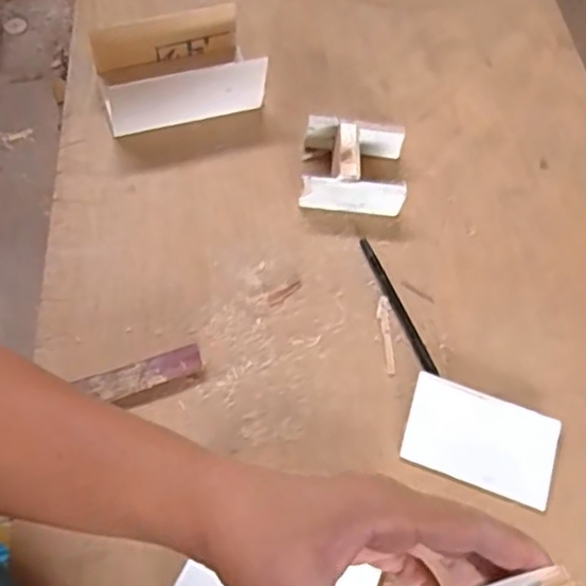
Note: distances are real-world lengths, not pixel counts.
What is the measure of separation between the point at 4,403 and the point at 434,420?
30.8 centimetres

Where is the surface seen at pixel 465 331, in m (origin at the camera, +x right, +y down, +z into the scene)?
(0.135, 0.025, 0.571)

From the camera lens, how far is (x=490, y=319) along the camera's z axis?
57.7 cm

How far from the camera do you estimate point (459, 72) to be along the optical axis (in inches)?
27.33

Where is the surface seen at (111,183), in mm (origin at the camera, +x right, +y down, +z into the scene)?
(-160, -99, 594)

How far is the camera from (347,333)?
0.558 metres

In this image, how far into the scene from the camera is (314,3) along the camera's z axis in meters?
0.705

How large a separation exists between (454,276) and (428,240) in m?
0.038

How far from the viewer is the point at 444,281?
59.0 cm

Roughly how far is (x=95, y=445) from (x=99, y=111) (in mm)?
393

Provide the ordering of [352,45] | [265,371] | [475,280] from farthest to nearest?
[352,45], [475,280], [265,371]

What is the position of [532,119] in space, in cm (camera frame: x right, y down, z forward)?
(23.1, -17.3, 67.8)

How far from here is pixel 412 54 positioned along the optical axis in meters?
0.699

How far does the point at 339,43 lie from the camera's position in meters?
0.691

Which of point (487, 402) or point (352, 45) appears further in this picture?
point (352, 45)

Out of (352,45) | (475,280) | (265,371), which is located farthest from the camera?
(352,45)

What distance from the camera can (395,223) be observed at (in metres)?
0.610

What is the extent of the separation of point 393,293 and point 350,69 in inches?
9.73

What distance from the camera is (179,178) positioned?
60.8 cm

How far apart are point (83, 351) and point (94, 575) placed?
15.3 centimetres

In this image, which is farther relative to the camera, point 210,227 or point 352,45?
point 352,45

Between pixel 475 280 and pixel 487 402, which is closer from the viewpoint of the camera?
pixel 487 402

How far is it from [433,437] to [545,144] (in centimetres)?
31.2
